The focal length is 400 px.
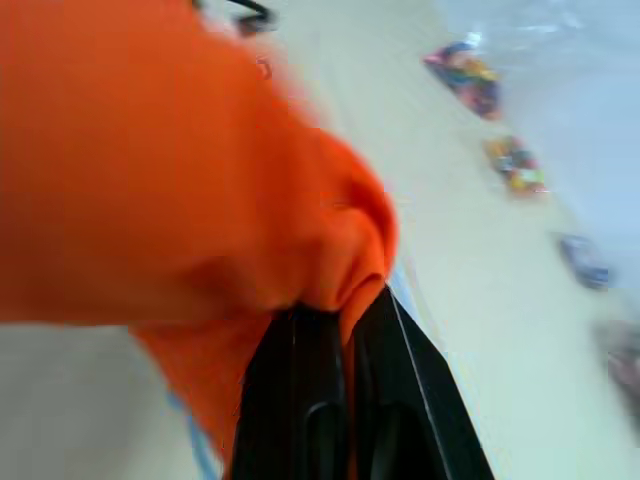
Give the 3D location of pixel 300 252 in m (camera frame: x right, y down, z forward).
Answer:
(-0.002, 0.002, 0.067)

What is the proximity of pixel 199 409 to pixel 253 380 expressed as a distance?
0.04m

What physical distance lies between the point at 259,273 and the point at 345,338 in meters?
0.02

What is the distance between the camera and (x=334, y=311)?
6.9 cm

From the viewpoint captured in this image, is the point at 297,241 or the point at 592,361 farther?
the point at 592,361

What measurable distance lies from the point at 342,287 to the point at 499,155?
0.65 meters

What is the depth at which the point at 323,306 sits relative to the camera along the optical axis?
0.07 meters

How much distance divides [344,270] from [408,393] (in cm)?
2.2

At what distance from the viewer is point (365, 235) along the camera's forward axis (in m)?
0.07

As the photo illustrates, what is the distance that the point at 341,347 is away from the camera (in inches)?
2.59

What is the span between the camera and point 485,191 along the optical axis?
56.5 cm

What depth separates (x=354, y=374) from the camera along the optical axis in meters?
0.07

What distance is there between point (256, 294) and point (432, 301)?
0.35m

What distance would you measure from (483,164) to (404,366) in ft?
2.01

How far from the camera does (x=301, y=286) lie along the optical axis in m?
0.07

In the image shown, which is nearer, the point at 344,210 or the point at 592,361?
the point at 344,210

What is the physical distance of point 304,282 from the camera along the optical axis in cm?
6.8

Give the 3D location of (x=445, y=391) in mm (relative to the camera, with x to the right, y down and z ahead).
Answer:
(21, 24, 62)

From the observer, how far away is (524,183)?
59.9 cm

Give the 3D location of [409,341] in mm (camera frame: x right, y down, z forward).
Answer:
(16, 17, 66)
